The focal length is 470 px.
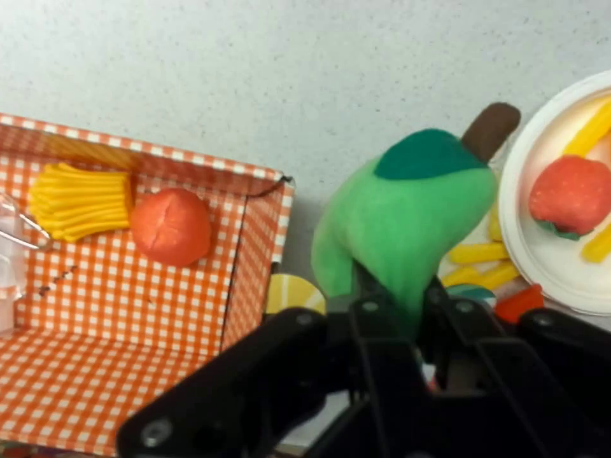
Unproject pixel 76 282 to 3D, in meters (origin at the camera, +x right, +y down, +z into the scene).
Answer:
(-0.168, 0.039, 0.341)

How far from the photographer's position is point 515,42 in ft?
1.069

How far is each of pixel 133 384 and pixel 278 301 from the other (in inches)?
5.34

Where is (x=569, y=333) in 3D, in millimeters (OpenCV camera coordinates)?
(64, 25, 114)

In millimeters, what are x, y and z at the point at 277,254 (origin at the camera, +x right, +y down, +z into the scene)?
(-15, 14, 252)

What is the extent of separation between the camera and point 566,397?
87 millimetres

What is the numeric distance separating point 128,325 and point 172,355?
41mm

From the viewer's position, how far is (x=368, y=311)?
0.126m

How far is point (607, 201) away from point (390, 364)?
0.897 feet

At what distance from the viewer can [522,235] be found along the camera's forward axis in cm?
33.7

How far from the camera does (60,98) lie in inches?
12.76

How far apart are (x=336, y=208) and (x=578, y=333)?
0.081 m

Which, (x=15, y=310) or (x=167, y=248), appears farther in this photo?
(x=15, y=310)

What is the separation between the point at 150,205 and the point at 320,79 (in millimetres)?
145

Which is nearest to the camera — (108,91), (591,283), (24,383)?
(24,383)

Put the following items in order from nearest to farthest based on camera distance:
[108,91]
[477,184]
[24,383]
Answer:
[477,184] → [24,383] → [108,91]

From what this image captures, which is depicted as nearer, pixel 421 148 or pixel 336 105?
pixel 421 148

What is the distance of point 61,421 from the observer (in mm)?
272

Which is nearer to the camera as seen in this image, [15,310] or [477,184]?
[477,184]

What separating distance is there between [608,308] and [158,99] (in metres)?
0.362

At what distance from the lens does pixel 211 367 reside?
10.2 cm

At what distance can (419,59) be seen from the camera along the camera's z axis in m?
0.327

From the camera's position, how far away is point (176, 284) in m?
0.344
